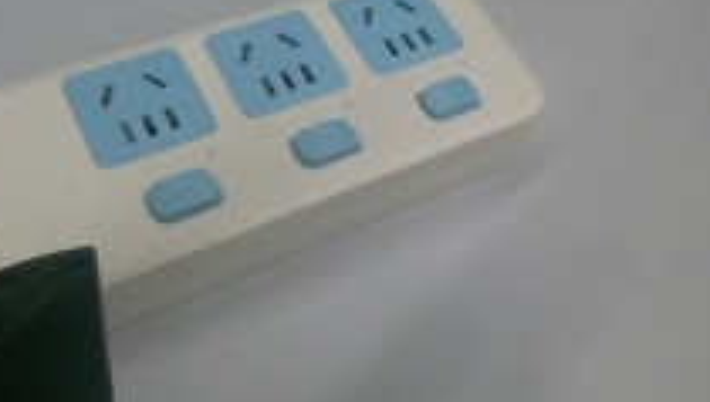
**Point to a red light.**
I can't see the red light here.

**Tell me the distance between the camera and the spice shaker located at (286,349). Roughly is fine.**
I don't see any spice shaker in this image.

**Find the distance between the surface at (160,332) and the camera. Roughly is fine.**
Estimated at 21 centimetres.

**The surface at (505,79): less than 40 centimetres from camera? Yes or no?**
yes

